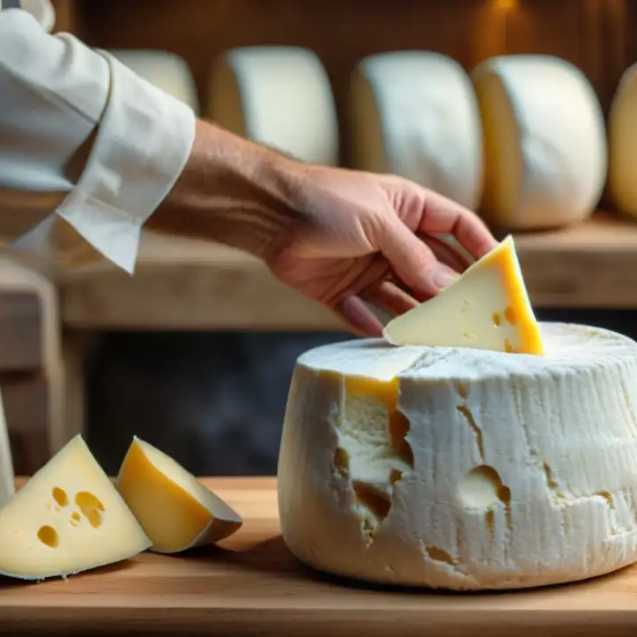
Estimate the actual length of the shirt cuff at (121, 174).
~0.13 metres
